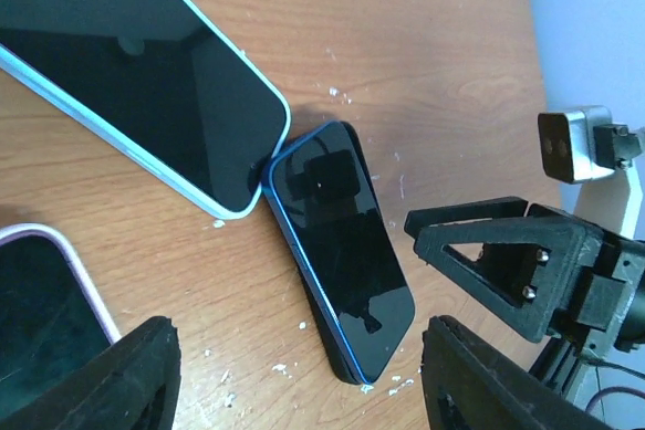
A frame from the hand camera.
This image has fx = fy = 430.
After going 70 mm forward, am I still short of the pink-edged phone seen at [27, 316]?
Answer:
no
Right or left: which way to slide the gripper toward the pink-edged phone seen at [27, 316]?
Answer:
left
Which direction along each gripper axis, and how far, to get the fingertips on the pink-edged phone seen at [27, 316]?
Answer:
89 mm to the left, then 26 mm down, then 36 mm forward
